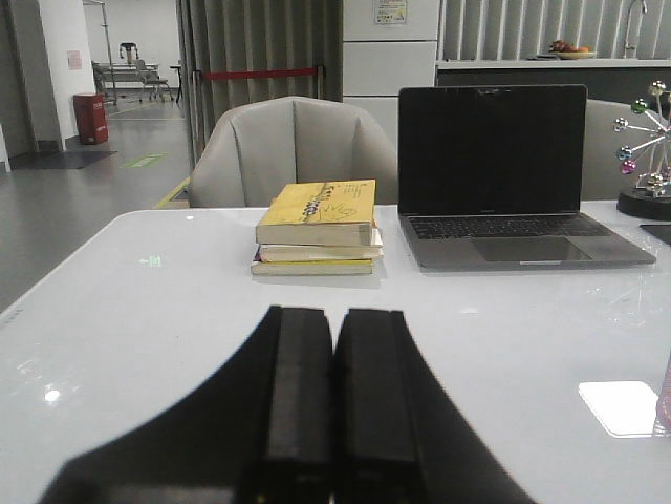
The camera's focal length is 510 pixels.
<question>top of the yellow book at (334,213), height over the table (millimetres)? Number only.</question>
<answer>71</answer>
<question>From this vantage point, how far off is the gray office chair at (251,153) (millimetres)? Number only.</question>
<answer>1161</answer>
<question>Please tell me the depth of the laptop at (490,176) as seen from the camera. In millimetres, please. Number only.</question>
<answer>837</answer>
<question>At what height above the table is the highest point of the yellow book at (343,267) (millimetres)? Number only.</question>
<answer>15</answer>
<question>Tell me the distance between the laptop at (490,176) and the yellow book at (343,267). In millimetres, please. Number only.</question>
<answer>337</answer>
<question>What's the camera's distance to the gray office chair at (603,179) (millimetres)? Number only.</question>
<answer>1090</answer>
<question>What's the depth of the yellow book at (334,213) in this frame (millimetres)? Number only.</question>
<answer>666</answer>
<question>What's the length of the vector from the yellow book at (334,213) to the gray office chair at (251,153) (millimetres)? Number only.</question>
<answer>551</answer>
